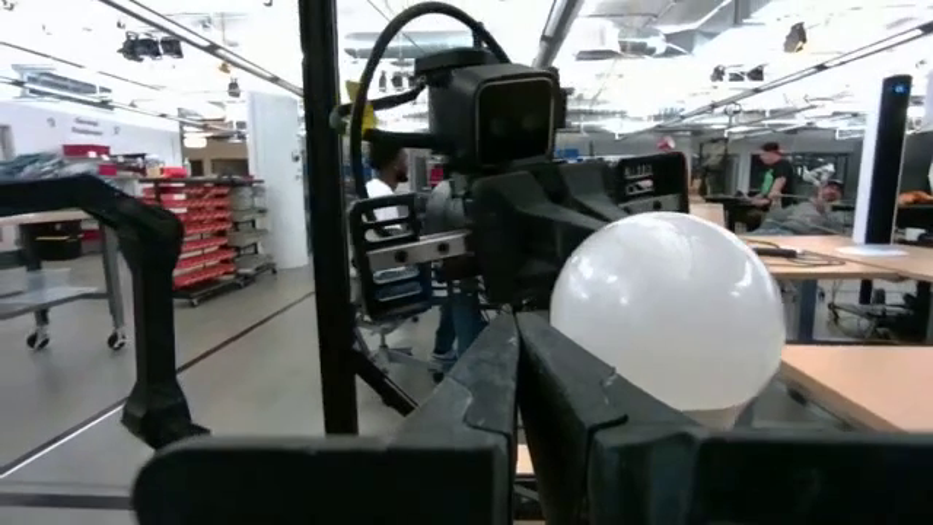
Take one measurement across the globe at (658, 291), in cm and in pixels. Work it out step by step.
Actual span ≈ 5.6 cm
Opposite edges: (587, 240), (773, 374)
Apparent span = √((773 − 587)² + (374 − 240)²) = 229 px
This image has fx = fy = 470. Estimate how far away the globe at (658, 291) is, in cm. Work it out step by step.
Distance = focal length × actual span / apparent span = 470 × 5.6 / 229 = 11.5 cm
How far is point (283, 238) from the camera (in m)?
5.090
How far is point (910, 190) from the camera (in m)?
2.865
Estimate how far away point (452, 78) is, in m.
0.245
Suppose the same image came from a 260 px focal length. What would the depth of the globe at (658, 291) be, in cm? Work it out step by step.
Distance = focal length × actual span / apparent span = 260 × 5.6 / 229 = 6.4 cm
